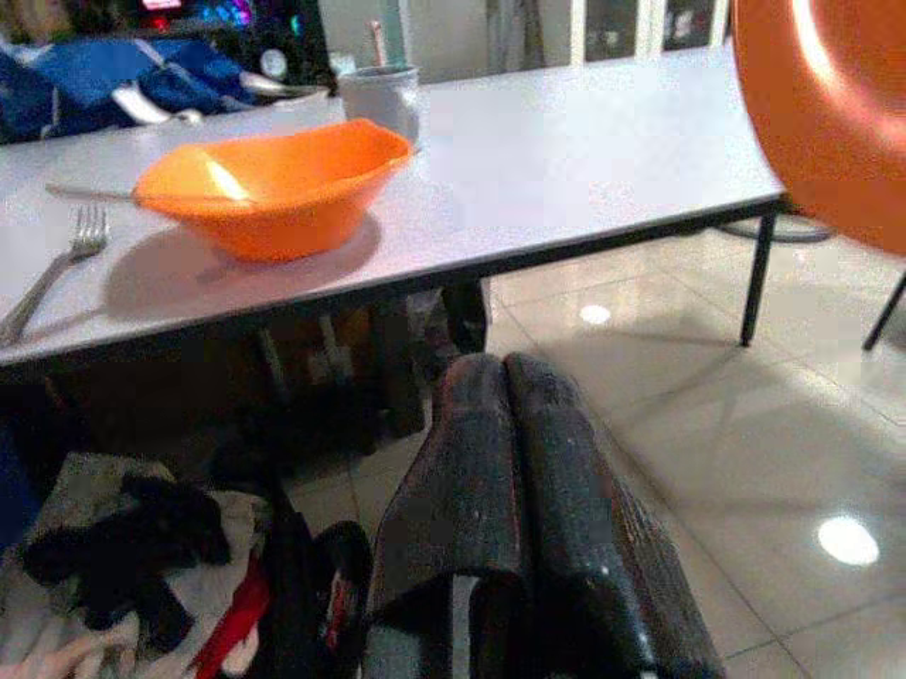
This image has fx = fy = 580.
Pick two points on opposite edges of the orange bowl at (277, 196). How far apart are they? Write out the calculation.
True span ≈ 12.5 cm
Endpoints: (163, 213), (387, 180)
Apparent span = sqrt((387 - 163)^2 + (213 - 180)^2) = 226 px
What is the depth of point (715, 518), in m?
0.980
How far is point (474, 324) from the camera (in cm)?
132.8
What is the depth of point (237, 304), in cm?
32.5
